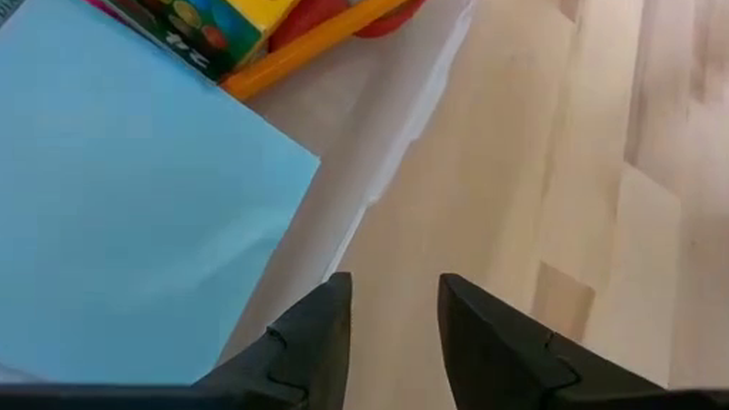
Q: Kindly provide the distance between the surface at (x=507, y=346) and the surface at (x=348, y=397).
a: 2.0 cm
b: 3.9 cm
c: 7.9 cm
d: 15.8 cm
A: c
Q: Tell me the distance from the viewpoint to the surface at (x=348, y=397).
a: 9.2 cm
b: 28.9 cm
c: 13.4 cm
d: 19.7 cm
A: c
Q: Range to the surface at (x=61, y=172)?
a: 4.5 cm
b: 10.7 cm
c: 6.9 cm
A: b
